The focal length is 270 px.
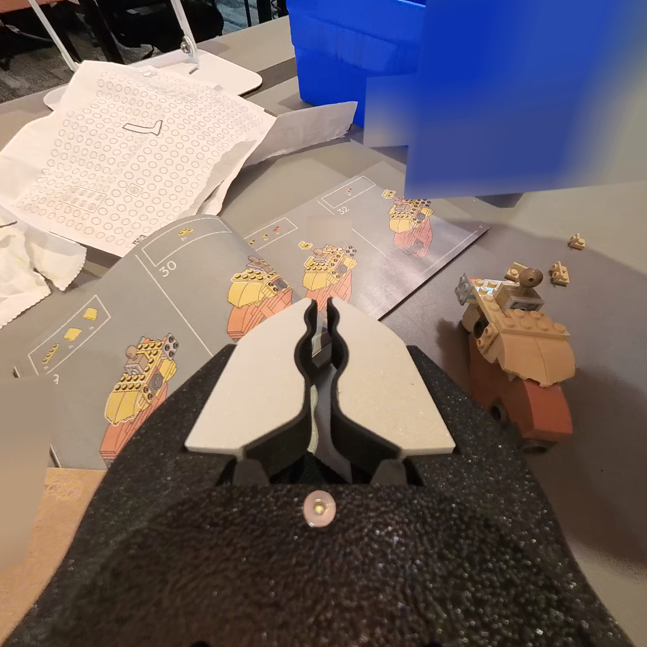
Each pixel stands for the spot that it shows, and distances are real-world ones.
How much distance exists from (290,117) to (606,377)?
1.063ft

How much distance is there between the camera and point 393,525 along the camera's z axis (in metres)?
0.047

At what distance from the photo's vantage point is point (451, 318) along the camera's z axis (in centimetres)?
19.4

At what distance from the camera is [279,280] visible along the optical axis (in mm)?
168

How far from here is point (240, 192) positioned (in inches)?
10.00

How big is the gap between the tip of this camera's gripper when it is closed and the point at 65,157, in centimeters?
26.4

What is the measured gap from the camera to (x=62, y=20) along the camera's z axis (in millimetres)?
1885

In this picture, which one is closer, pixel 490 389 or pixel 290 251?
pixel 490 389

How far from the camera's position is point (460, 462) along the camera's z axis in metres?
0.060

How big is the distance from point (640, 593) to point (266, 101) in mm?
503

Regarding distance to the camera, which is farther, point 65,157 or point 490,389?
point 65,157

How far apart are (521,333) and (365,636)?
0.457 ft

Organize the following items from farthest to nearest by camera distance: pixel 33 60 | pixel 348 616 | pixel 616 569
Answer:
pixel 33 60
pixel 616 569
pixel 348 616

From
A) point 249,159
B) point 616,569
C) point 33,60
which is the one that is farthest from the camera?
point 33,60

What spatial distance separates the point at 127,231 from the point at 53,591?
0.730 ft

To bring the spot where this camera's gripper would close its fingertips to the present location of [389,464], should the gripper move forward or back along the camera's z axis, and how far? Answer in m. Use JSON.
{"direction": "back", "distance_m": 0.084}

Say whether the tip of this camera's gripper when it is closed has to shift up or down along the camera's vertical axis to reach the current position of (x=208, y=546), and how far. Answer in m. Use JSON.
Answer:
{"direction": "down", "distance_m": 0.047}

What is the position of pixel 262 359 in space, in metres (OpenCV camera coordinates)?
(-0.020, 0.012, 0.088)

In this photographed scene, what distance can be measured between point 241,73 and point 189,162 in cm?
24.7

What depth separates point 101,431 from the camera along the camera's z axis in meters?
0.146

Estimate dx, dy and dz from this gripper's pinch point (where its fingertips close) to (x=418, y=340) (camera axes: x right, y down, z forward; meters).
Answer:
(0.065, 0.022, 0.042)

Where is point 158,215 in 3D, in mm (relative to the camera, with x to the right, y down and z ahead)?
(-129, -85, 212)

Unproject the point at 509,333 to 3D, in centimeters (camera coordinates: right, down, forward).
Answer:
(9.2, 0.5, 13.5)

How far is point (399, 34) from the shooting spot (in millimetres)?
227

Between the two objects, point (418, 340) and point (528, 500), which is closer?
point (528, 500)

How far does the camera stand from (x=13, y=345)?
17.5 cm

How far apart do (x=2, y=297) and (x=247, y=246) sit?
0.170 meters
